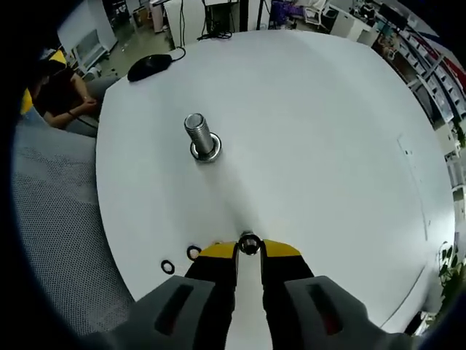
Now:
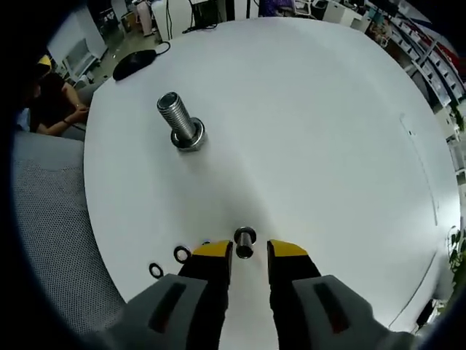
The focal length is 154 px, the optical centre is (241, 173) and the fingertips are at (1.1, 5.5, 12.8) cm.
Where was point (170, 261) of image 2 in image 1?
[182, 258]
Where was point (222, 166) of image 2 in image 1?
[235, 178]
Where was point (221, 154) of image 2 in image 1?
[234, 166]
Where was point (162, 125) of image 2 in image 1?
[179, 133]
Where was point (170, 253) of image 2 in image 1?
[182, 251]
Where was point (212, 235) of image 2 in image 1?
[224, 237]
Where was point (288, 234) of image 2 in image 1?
[287, 239]
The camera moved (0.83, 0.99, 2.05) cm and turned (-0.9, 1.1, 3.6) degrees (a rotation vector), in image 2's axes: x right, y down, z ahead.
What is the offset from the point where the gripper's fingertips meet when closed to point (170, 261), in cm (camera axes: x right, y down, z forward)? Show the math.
Match in image 1: (182, 258)
Lens distortion: too large to triangulate
Depth by eye ≈ 13.3 cm
Right of the camera ≈ -7.7 cm
Down from the camera ≈ 9.5 cm
From the fingertips = (right, down, depth) - fingertips = (-7.7, 9.5, 13.3) - (1.1, 5.5, 12.8) = (-8.8, 4.0, 0.5) cm
Between the fingers? no
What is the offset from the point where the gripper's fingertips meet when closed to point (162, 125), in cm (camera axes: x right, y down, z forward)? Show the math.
Match in image 1: (179, 133)
Lens distortion: too large to triangulate
Depth by eye ≈ 17.5 cm
Right of the camera ≈ -10.3 cm
Down from the camera ≈ -6.3 cm
From the fingertips = (right, down, depth) - fingertips = (-10.3, -6.3, 17.5) - (1.1, 5.5, 12.8) = (-11.4, -11.8, 4.7) cm
Between the fingers? no
